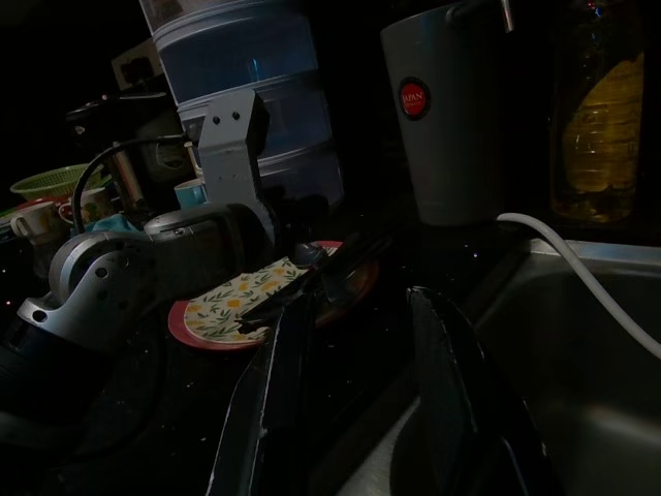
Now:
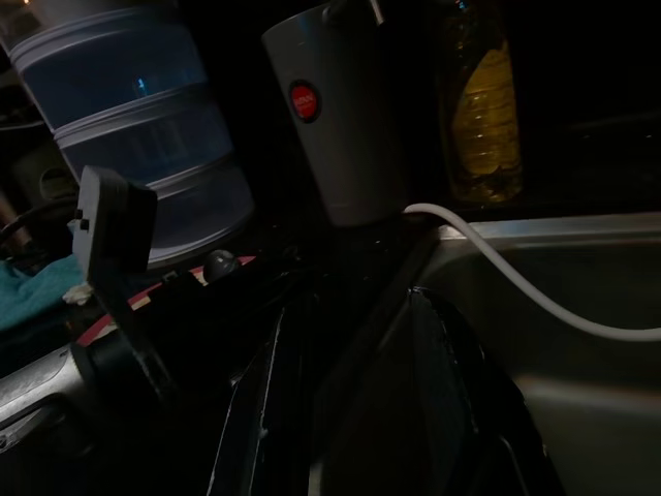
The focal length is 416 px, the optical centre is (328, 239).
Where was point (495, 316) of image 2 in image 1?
[579, 339]
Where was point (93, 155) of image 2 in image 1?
hidden
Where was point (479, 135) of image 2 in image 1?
[592, 151]
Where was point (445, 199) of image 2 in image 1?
[543, 212]
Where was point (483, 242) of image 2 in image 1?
[578, 262]
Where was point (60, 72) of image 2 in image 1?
[192, 53]
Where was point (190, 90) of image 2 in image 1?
[301, 77]
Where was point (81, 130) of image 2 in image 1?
[201, 106]
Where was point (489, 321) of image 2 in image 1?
[571, 343]
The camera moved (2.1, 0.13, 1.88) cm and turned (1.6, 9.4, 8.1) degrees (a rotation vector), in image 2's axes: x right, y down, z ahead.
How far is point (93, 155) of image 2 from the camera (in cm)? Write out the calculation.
Same point in image 1: hidden, so can't triangulate
Depth by eye ≈ 52.8 cm
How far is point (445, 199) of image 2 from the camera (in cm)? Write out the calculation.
Same point in image 1: (543, 212)
Lens distortion: small
Corrected for the turn = (543, 212) rotated by (-1.6, -9.4, -8.1) degrees = (458, 202)
Parallax in x = 458 − 445 = 13 px
Pixels from centre = 458 − 328 = 130 px
Depth = (focal length × move right − pixels from centre × move ahead) ÷ parallax = (416 × 2.1 − 130 × 1.88) ÷ 13 = (873.6 − 244.4) ÷ 13 = 629.2 ÷ 13 = 48.4 cm
